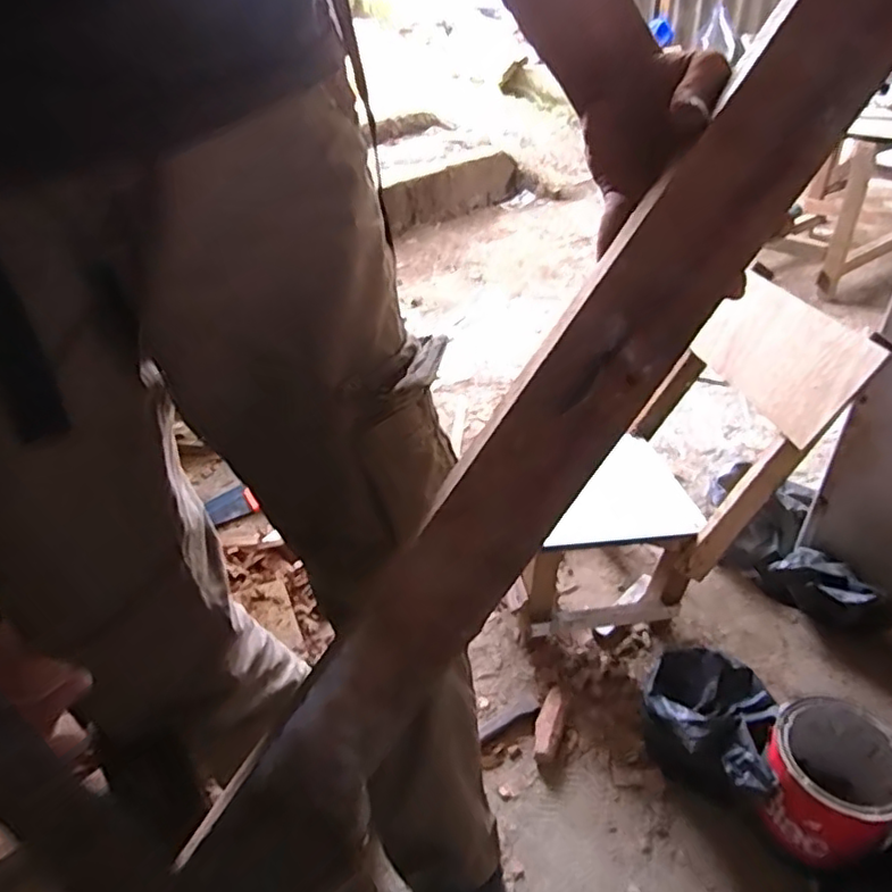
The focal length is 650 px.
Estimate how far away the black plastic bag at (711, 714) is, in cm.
86.5
